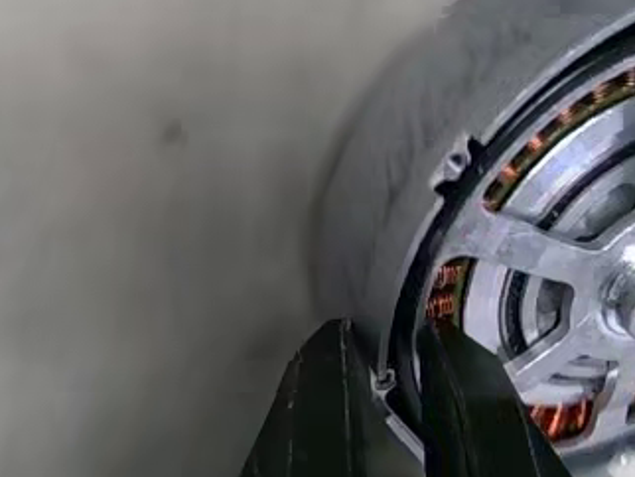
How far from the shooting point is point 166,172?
0.11 meters

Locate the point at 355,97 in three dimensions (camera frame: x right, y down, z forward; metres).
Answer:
(0.006, -0.023, 0.125)

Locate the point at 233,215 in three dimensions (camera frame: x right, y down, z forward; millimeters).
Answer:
(-13, -3, 119)

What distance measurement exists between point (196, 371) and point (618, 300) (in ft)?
0.20

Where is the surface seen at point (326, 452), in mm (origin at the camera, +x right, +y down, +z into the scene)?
(1, 20, 73)

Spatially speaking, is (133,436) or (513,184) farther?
(133,436)

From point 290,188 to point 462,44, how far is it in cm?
3.8

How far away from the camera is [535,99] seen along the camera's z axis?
0.280 ft

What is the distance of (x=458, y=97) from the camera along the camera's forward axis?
89 mm

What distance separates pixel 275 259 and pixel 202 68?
32 millimetres

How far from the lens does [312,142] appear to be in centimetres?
12.3

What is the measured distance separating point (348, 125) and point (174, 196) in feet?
0.10

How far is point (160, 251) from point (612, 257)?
62mm

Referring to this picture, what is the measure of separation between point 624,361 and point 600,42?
48 mm

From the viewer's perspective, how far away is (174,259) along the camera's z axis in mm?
115

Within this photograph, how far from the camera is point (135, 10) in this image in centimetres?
10.6

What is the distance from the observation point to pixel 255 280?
123mm

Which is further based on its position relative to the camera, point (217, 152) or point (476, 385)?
point (217, 152)

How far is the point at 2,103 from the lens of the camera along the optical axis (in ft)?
0.33

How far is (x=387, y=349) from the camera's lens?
9.5 cm

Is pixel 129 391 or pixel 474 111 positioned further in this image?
pixel 129 391
